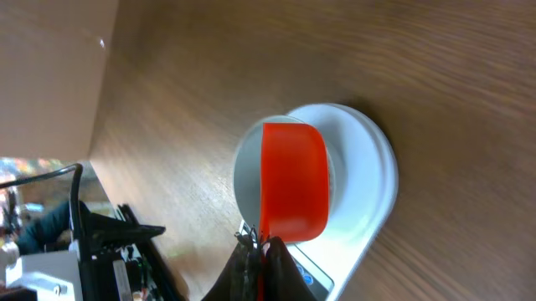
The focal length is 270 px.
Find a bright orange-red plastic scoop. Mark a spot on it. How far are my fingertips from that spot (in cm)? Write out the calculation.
Where the fingertips would meet: pixel (265, 249), depth ~ 9.5 cm
Bright orange-red plastic scoop: pixel (295, 174), depth ~ 11.6 cm
Forward = object depth - fingertip depth = 11.6 - 9.5 = 2.1 cm
Right of the fingertips ~ 1.3 cm
Down from the fingertips ~ -2.4 cm
Total distance = sqrt(forward**2 + right**2 + down**2) = sqrt(2.1**2 + 1.3**2 + (-2.4)**2) = 3.4 cm
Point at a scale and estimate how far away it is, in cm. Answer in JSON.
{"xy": [363, 174], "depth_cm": 24.4}
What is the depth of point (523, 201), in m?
0.202
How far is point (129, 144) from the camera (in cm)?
69.5
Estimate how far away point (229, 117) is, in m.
0.432
